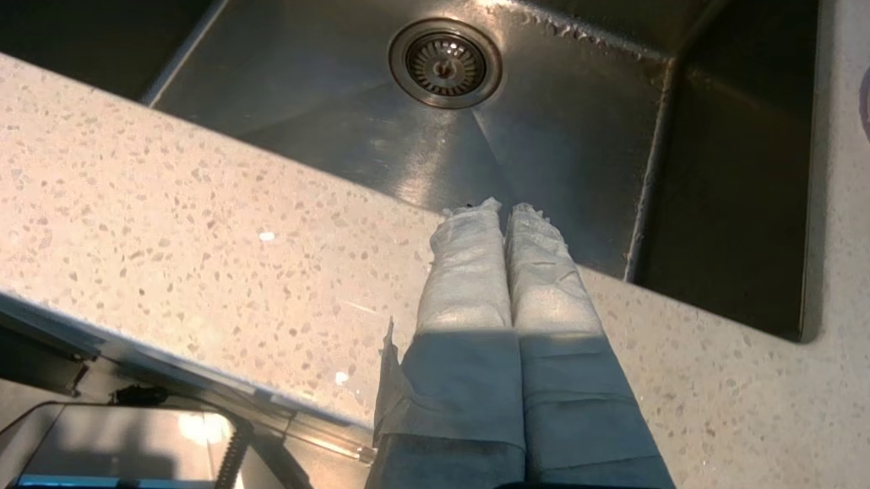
| sensor-to-drain strainer at [442, 57] distance | 57.8 cm. |
| grip width for the drain strainer at [442, 57] | 11.5 cm. |
